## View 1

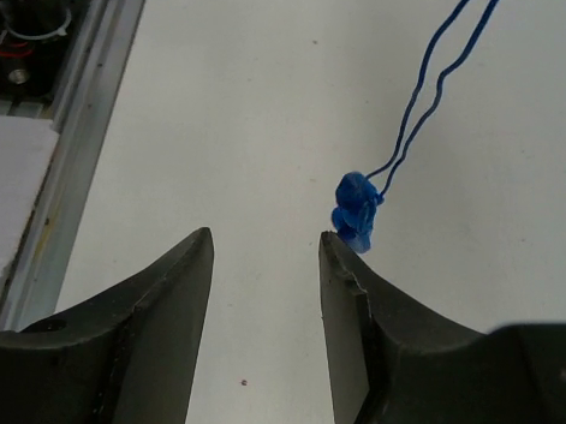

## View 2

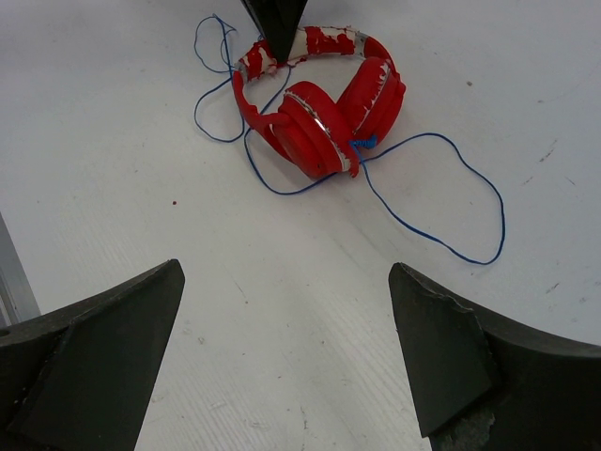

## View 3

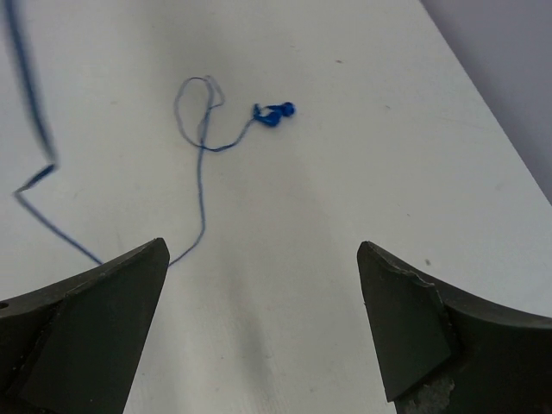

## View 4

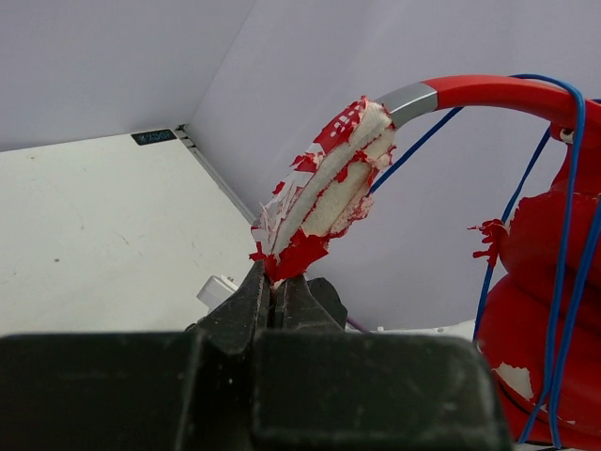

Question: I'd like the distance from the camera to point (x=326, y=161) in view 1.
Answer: Looks like 18.4 in.

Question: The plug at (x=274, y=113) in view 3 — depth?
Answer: Maybe 15.4 in.

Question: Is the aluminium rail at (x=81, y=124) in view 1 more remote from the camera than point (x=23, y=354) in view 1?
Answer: Yes

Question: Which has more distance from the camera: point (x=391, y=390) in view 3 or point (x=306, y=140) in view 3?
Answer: The farther one is point (x=306, y=140) in view 3.

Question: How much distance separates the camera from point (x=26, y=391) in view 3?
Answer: 2.7 in.

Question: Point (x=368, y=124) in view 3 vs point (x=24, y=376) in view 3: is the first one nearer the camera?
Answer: No

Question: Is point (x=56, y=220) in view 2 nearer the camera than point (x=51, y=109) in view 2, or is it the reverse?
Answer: Pretty sure it's point (x=56, y=220) in view 2.

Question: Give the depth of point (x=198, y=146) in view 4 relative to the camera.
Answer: Roughly 37.2 in.

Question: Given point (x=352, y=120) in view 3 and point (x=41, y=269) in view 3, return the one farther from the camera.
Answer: Point (x=352, y=120) in view 3, I'd say.

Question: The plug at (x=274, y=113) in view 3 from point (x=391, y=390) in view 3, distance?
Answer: roughly 13.0 in

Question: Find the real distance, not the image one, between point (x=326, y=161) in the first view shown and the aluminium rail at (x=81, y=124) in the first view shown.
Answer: They're about 9.7 in apart.

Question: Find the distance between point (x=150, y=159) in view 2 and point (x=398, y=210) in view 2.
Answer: The distance is about 10.1 in.

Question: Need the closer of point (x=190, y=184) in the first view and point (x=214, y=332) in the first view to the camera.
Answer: Point (x=214, y=332) in the first view is nearer.

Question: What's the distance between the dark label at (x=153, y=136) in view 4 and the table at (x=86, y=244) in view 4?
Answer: Roughly 13.1 in.

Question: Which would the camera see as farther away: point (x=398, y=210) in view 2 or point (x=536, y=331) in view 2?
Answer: That would be point (x=398, y=210) in view 2.

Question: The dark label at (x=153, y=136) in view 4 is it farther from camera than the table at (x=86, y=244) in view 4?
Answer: Yes

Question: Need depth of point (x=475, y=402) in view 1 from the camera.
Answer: I'd say 1.7 in.

